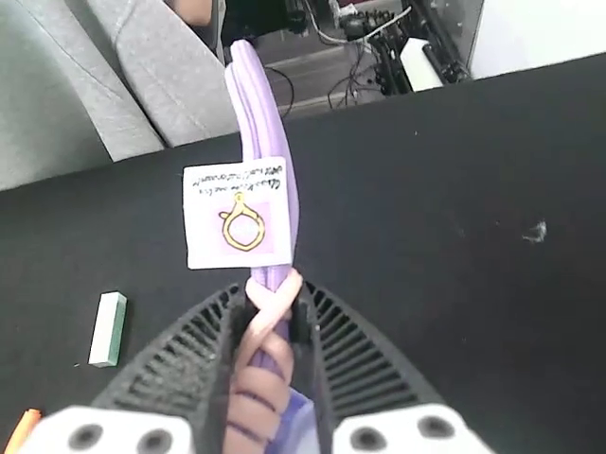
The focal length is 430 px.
(1) Give me the width of the paper tag at (234,202), please. A rough figure will do.
Solution: 30 millimetres
(2) depth from camera for the paper tag at (234,202)
A rough figure will do.
Solution: 123 millimetres
